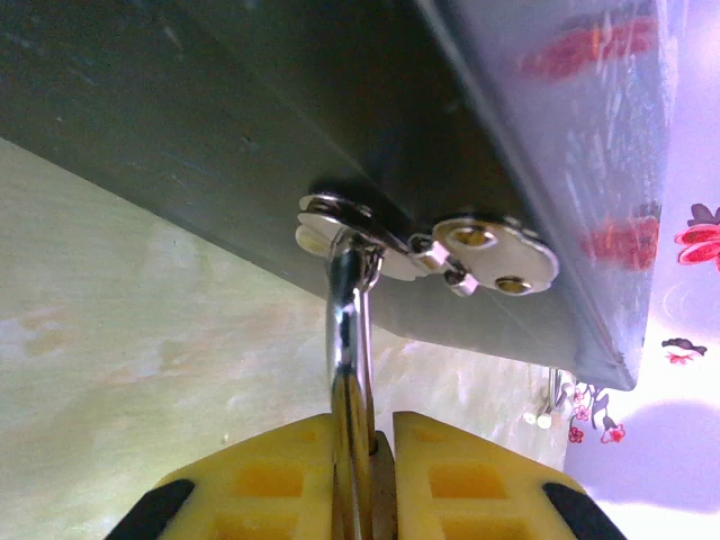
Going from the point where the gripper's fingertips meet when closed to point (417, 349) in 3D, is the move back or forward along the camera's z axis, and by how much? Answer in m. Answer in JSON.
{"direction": "forward", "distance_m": 0.116}

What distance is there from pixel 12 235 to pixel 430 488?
8.7 centimetres

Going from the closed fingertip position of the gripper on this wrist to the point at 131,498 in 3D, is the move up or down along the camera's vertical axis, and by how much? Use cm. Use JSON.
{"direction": "down", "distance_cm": 2.6}

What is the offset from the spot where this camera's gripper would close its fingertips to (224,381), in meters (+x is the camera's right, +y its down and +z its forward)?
(-0.040, 0.002, 0.030)

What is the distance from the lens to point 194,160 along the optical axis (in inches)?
2.65

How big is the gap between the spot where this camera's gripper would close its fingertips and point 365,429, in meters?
0.03

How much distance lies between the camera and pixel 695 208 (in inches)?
20.34

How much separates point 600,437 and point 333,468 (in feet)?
2.03

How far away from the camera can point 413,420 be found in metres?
0.09

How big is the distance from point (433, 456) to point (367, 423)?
0.01 metres

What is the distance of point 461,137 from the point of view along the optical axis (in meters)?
0.04

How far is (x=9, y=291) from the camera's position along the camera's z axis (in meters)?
0.08

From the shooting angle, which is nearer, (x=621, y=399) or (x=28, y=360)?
(x=28, y=360)

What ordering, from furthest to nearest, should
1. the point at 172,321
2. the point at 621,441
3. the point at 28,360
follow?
the point at 621,441, the point at 172,321, the point at 28,360

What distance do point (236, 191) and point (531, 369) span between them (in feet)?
1.14

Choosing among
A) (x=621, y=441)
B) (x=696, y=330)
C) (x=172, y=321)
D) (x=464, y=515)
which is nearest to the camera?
(x=464, y=515)

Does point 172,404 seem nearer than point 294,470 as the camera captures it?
No

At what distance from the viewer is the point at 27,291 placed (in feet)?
0.28

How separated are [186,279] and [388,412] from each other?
0.391 ft

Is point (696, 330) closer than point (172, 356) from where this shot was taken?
No

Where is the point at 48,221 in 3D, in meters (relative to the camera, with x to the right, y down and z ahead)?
(-0.062, -0.010, 0.087)

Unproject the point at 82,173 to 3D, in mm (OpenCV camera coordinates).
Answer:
(-55, -19, 88)

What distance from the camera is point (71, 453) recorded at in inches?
3.76

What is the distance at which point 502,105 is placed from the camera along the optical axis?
4.3 centimetres

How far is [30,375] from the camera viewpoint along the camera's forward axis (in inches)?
3.46

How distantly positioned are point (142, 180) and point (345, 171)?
4.6 centimetres

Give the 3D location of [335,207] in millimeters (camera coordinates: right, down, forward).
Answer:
(-4, -9, 64)
